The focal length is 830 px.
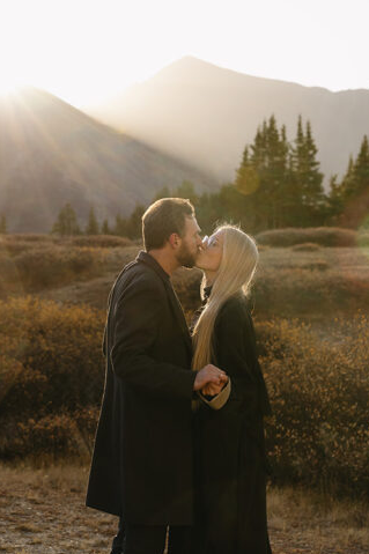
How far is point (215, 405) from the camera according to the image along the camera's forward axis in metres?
4.15

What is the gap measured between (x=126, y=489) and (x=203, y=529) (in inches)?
17.7

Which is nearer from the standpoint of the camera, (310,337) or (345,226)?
(310,337)

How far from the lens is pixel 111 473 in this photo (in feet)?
14.9

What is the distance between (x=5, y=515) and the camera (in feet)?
29.9

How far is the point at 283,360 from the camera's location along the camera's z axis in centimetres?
1351

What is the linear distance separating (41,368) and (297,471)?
4740 mm

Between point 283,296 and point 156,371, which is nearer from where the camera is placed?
point 156,371

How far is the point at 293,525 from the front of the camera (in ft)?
30.3

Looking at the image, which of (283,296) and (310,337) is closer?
(310,337)

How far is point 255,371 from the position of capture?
4.38 meters

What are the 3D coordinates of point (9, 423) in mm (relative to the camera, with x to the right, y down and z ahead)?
(-2466, 2040, 12235)

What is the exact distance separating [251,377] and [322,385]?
713 cm

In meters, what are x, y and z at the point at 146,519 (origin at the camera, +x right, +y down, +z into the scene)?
(-0.18, 1.16, 4.25)

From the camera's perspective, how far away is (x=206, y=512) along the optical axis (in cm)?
438

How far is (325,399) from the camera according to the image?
10882 mm

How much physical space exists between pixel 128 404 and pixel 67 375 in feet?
30.1

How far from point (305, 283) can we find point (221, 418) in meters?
18.9

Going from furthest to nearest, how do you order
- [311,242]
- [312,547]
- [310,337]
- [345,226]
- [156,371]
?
[345,226], [311,242], [310,337], [312,547], [156,371]

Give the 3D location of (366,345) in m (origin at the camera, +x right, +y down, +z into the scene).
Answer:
(2.71, 1.00, 12.64)

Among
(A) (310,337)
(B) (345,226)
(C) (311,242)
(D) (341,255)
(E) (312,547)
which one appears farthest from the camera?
(B) (345,226)

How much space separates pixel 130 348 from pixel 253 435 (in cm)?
80

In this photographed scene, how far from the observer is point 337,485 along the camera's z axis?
998 centimetres
